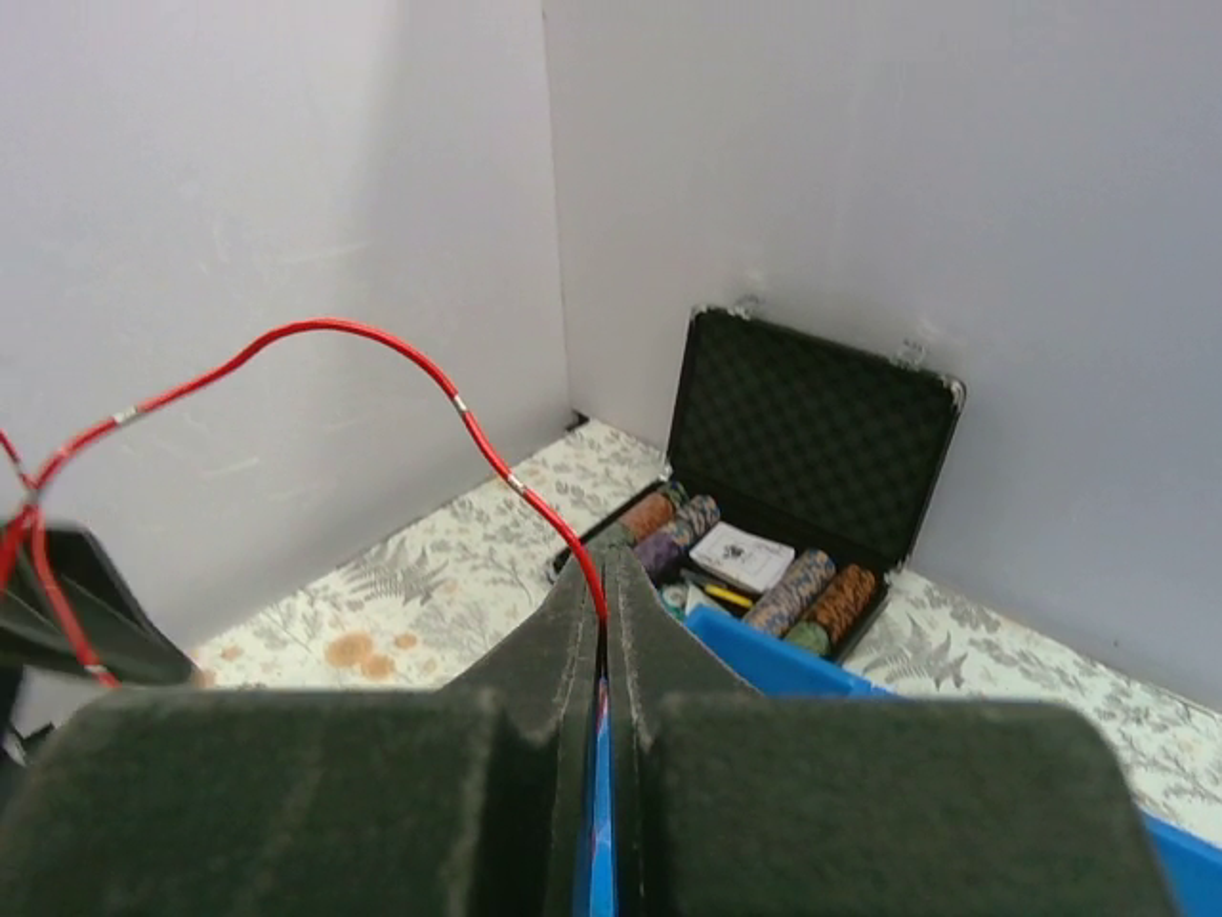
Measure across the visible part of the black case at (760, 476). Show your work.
True size ≈ 29.6 cm
Endpoints: (669, 448), (919, 526)
Size in the image = √((919 − 669)² + (526 − 448)²) = 262 px
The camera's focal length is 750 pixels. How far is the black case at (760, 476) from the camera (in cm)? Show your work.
Depth = focal length × true size / size in the image = 750 × 29.6 / 262 = 84.7 cm
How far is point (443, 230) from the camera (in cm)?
84.5
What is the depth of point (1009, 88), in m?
0.581
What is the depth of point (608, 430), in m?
1.069
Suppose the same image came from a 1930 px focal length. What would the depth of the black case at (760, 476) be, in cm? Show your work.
Depth = focal length × true size / size in the image = 1930 × 29.6 / 262 = 218.0 cm
